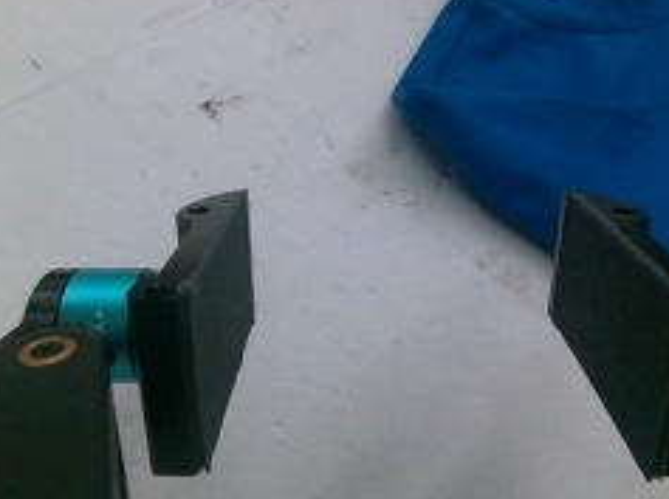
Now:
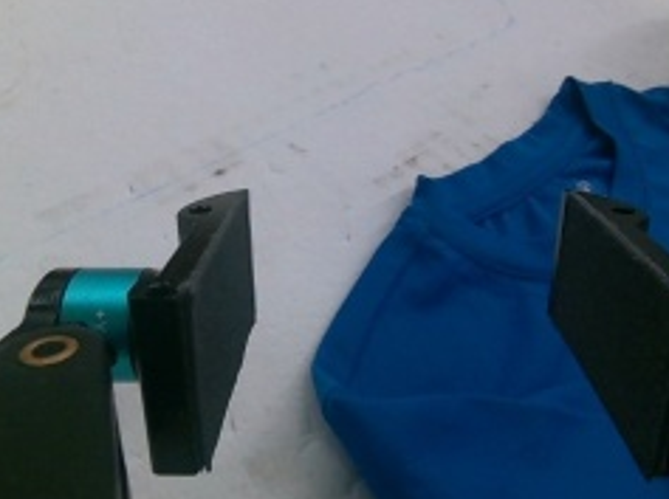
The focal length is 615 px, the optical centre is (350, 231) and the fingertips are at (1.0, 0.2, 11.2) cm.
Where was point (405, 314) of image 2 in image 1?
[470, 62]
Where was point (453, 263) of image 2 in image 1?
[510, 20]
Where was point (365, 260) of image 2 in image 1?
[428, 32]
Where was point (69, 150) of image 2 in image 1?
out of view
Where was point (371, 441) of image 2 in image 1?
[459, 126]
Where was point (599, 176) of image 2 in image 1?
out of view
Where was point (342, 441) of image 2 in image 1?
[430, 139]
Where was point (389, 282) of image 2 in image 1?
[452, 39]
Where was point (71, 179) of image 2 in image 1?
out of view
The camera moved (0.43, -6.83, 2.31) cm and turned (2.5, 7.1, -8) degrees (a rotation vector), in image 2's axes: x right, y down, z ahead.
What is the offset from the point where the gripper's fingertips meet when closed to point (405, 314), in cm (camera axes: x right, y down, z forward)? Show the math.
In image 1: (470, 62)
Lens distortion: small
With the camera's turn undone = (470, 62) rotated by (-2.5, -7.1, 8) degrees = (412, 106)
Disparity in y = 106 - 314 = -208 px
Pixels from centre = 106 - 231 = -125 px
Depth = (focal length * move down - pixels from centre * move ahead) / disparity = (615 * (-6.83) - (-125) * 2.31) / (-208) = (-4200.45 - (-288.75)) / (-208) = -3911.7 / (-208) = 18.8 cm
Right of the camera = (x - centre x) * depth / focal length = (405 - 350) * 18.8 / 615 = 1.7 cm
Down from the camera = (y - centre y) * depth / focal length = (314 - 231) * 18.8 / 615 = 2.5 cm
Offset = (right, down, depth) - fingertips = (1.7, 2.5, 18.8) - (1.0, 0.2, 11.2) = (0.7, 2.3, 7.6) cm
Would closing now pinch that exact spot? no
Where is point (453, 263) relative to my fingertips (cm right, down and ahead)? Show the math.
In image 1: (510, 20)
Lens distortion: small
With the camera's turn undone = (510, 20) rotated by (-2.5, -7.1, 8) degrees = (454, 73)
Disparity in y = 73 - 263 = -190 px
Pixels from centre = 73 - 231 = -158 px
Depth = (focal length * move down - pixels from centre * move ahead) / disparity = (615 * (-6.83) - (-158) * 2.31) / (-190) = (-4200.45 - (-364.98)) / (-190) = -3835.47 / (-190) = 20.2 cm
Right of the camera = (x - centre x) * depth / focal length = (453 - 350) * 20.2 / 615 = 3.4 cm
Down from the camera = (y - centre y) * depth / focal length = (263 - 231) * 20.2 / 615 = 1.1 cm
Offset = (right, down, depth) - fingertips = (3.4, 1.1, 20.2) - (1.0, 0.2, 11.2) = (2.4, 0.9, 9.0) cm
Would closing now pinch that exact spot? no
